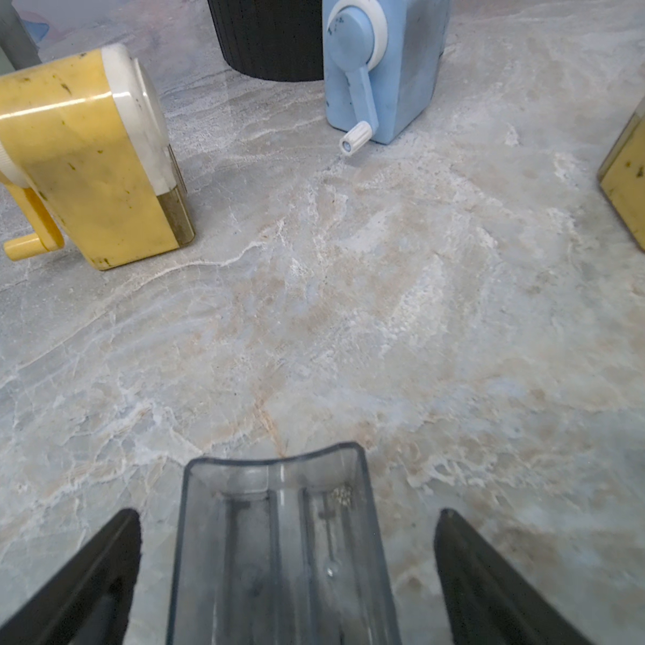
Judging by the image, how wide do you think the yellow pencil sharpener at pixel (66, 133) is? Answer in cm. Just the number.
7.8

